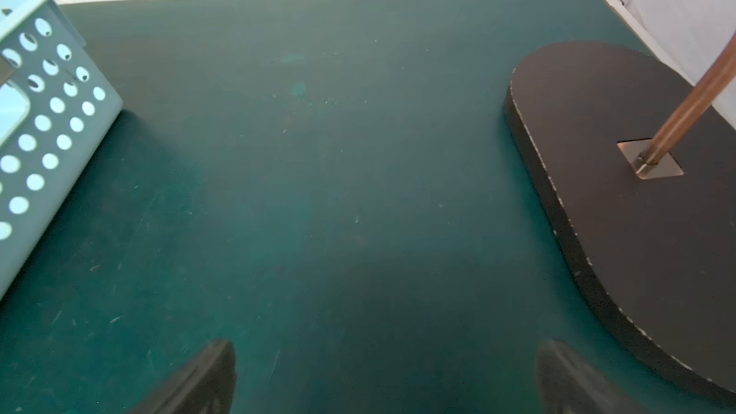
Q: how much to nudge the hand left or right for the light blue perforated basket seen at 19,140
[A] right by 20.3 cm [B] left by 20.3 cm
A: [B]
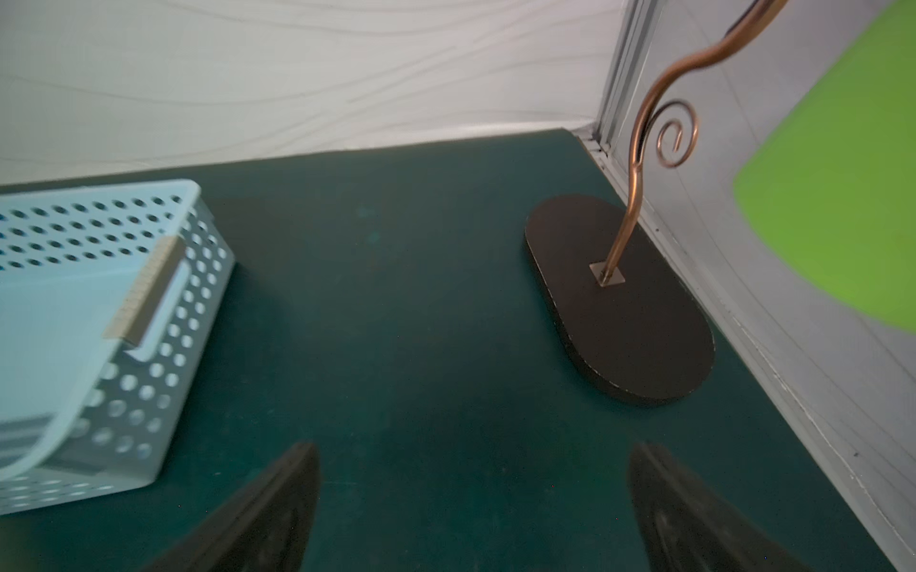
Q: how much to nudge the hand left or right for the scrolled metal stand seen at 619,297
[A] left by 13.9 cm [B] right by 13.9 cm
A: [B]
